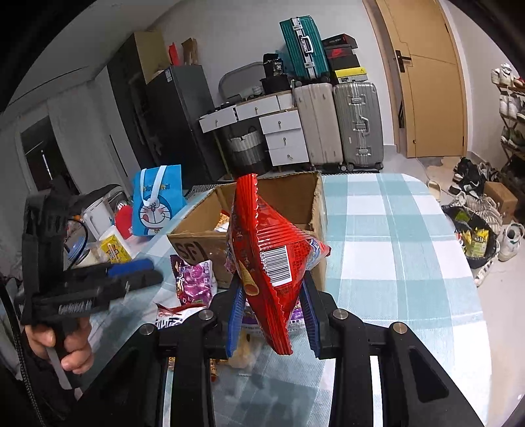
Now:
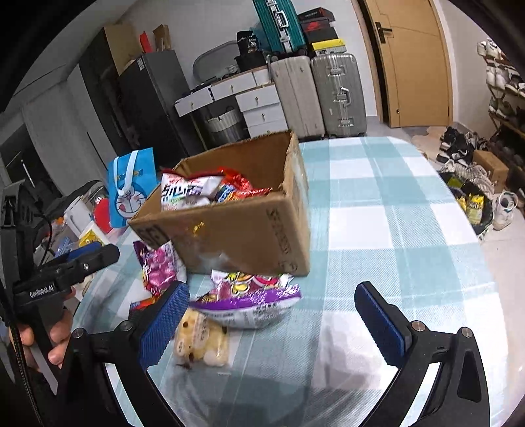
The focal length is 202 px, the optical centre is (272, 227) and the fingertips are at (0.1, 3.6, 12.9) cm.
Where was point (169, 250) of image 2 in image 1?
[207, 267]
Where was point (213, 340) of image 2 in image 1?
[240, 346]
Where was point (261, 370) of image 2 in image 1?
[278, 373]
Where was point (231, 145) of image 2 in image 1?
[262, 177]
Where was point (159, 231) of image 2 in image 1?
[198, 248]
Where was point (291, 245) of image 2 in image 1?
[313, 273]
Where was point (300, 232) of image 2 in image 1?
[321, 262]
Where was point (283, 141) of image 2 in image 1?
[311, 181]
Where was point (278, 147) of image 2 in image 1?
[306, 186]
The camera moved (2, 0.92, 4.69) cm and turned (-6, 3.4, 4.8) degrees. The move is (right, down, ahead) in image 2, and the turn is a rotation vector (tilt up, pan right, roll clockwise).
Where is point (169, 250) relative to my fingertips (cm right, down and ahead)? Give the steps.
Match in image 1: (207, 267)
Lens distortion: too large to triangulate
Estimated depth ≈ 22.5 cm
Right of the camera ≈ -12.7 cm
Down from the camera ≈ 2.9 cm
From the fingertips = (right, down, depth) − fingertips = (-12.7, 2.9, 22.5) − (0.1, 3.6, 12.9) = (-12.8, -0.7, 9.6) cm
If I closed now, would that point be between the fingertips? no
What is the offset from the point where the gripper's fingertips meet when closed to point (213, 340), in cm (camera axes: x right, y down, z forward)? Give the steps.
Match in image 1: (240, 346)
Lens distortion: too large to triangulate
Estimated depth ≈ 18.3 cm
Right of the camera ≈ -6.2 cm
Down from the camera ≈ 11.9 cm
From the fingertips = (right, down, depth) − fingertips = (-6.2, 11.9, 18.3) − (0.1, 3.6, 12.9) = (-6.3, 8.3, 5.4) cm
If I closed now, would that point be between the fingertips? no
